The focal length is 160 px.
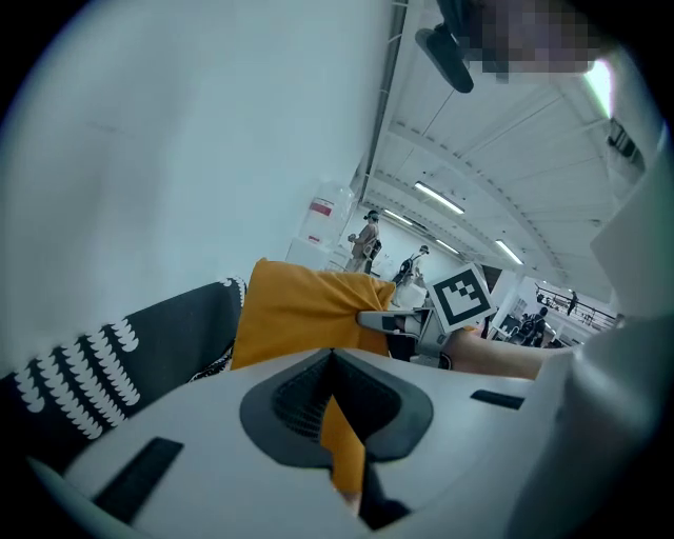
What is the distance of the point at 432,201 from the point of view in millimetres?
3486

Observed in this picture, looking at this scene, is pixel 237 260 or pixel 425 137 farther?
pixel 425 137

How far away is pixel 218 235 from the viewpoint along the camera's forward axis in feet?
1.49

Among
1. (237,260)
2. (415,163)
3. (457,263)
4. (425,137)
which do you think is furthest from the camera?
(457,263)

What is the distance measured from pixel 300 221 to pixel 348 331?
1035 millimetres

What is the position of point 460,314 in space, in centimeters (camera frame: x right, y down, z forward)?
(14.3, 5.1, 14.5)

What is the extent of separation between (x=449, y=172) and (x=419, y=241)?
309.3 cm

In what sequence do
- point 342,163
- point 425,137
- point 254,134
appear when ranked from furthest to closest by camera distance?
point 425,137 > point 342,163 > point 254,134

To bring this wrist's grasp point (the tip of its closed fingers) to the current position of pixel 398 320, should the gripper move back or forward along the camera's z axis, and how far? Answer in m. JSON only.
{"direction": "forward", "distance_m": 0.095}

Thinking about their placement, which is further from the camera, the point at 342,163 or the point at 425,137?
the point at 425,137

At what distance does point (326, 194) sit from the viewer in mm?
1096

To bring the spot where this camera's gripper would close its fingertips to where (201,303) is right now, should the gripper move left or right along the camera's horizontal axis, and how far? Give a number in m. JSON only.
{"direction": "left", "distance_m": 0.437}

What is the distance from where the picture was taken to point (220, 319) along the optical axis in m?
0.50

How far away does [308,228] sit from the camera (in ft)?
3.83

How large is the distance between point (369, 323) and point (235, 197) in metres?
0.54

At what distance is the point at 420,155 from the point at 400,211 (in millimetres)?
2810

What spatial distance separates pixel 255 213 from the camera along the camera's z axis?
60.3cm

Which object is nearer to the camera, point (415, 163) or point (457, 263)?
point (415, 163)

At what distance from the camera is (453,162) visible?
176.9cm

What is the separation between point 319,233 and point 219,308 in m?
0.85

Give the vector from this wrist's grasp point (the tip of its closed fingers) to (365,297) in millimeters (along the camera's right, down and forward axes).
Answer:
(49, -5, 155)

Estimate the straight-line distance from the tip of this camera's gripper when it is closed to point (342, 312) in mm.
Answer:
143

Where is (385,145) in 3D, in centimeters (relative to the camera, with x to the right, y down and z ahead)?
(100.0, -231.0, 244.1)

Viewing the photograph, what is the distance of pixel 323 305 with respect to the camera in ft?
0.79

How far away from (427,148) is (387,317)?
2.75 meters

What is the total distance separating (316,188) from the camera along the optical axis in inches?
44.33

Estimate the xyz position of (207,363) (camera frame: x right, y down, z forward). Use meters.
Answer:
(-0.446, 0.340, 0.430)
